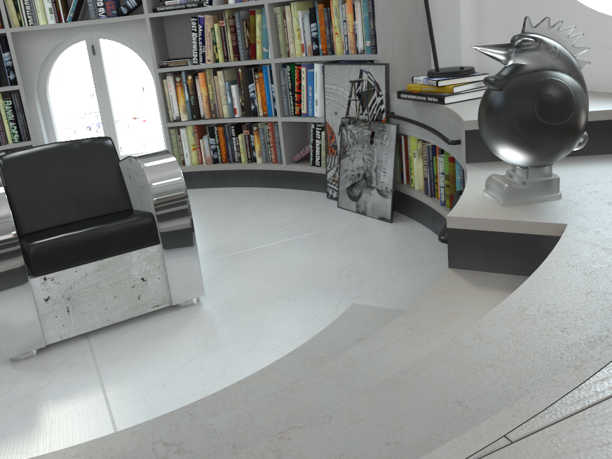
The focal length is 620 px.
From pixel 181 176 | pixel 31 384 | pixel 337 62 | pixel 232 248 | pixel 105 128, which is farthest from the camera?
pixel 105 128

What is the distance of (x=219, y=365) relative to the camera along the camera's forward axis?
223 cm

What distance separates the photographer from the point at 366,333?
1987 mm

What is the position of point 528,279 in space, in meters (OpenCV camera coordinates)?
(0.51, 0.11, 1.44)

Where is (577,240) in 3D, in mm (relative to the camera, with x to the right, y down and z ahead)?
(707, 29, 1628)

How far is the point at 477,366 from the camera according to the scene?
3.70ft

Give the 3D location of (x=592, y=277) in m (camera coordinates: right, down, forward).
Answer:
(0.65, 0.11, 1.42)

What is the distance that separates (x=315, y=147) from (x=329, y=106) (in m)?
0.39

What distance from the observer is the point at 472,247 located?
191 cm

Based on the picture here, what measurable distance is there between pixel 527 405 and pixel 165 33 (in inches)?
174

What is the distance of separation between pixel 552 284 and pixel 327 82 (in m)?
2.66

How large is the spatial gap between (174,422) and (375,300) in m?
1.16

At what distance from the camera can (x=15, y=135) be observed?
4342 mm

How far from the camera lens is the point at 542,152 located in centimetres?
185

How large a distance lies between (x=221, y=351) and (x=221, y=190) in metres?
2.36

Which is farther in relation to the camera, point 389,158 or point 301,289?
point 389,158

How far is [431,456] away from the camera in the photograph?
0.67m

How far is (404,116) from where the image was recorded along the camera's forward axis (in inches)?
131

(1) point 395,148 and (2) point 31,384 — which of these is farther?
(1) point 395,148

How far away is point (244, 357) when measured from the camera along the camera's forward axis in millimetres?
2260

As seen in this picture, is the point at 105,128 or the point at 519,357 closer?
the point at 519,357

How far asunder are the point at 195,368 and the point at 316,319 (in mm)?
525

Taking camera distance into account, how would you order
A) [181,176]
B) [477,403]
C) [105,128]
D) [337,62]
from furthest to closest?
[105,128], [337,62], [181,176], [477,403]
